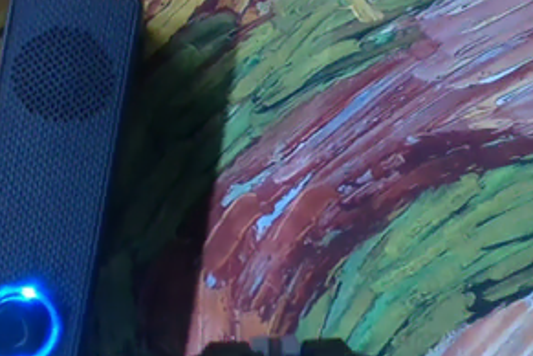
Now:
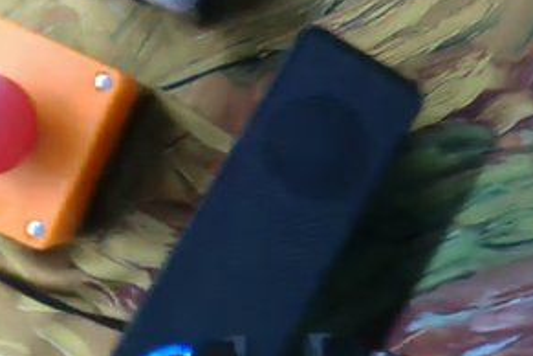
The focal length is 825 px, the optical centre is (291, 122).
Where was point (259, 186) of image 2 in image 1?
[27, 125]
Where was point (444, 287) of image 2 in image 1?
[239, 158]
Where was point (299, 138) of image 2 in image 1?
[46, 72]
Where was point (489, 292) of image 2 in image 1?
[278, 148]
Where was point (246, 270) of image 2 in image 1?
[43, 199]
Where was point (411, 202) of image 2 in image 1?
[187, 98]
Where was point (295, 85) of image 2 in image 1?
[26, 29]
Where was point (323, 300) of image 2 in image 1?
[143, 207]
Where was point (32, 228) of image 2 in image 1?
out of view
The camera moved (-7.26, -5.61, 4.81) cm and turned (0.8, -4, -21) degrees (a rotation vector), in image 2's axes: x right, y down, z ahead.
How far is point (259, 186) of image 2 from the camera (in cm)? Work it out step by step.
Same point in image 1: (27, 125)
Lens distortion: small
Without the rotation = (27, 125) rotated by (-0.8, 4, 21) degrees = (102, 53)
Parallax in x = 102 - 259 = -157 px
Pixels from centre = 102 - 291 = -189 px
Depth = (focal length × move right - pixels from centre × move ahead) / parallax = (825 × (-7.26) - (-189) × 4.81) / (-157) = (-5989.5 - (-909.09)) / (-157) = -5080.41 / (-157) = 32.4 cm
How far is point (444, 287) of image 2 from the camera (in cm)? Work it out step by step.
Same point in image 1: (239, 158)
Lens distortion: small
Without the rotation = (239, 158) rotated by (-0.8, 4, 21) degrees = (284, 159)
Parallax in x = 284 - 444 = -160 px
Pixels from centre = 284 - 291 = -7 px
Depth = (focal length × move right - pixels from centre × move ahead) / parallax = (825 × (-7.26) - (-7) × 4.81) / (-160) = (-5989.5 - (-33.67)) / (-160) = -5955.83 / (-160) = 37.2 cm
